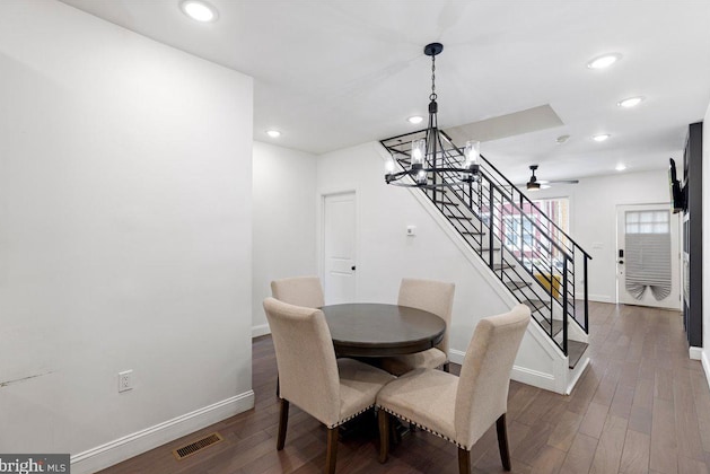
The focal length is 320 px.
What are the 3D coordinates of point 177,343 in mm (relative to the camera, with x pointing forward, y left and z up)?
(2141, 1192, -717)

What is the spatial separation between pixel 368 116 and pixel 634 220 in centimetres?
606

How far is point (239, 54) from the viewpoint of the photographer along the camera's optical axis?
223 cm

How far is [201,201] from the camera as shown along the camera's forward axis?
227 centimetres

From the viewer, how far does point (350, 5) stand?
1.74m

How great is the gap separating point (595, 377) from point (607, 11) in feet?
9.88

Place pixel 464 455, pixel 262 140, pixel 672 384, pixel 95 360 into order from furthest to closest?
pixel 262 140, pixel 672 384, pixel 95 360, pixel 464 455

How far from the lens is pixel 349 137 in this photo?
13.2 feet

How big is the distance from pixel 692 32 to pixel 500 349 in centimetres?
225

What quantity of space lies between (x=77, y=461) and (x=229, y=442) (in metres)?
0.79

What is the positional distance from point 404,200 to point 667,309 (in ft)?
18.7

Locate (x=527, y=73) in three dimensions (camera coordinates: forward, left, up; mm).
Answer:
(2472, -1329, 1255)

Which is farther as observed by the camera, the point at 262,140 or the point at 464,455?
the point at 262,140

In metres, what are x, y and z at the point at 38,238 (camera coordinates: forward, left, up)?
(1.66, 1.65, -0.01)

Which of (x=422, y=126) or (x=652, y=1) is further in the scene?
(x=422, y=126)

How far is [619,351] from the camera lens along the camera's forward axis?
374 cm

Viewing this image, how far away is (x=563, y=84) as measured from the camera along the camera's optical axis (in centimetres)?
263

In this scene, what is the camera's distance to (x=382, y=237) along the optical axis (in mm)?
4103

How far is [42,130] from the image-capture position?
168cm

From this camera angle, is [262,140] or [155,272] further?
[262,140]

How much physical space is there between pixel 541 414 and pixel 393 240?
2242mm

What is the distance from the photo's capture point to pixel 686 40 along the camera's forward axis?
79.5 inches

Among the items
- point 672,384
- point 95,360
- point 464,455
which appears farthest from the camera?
point 672,384
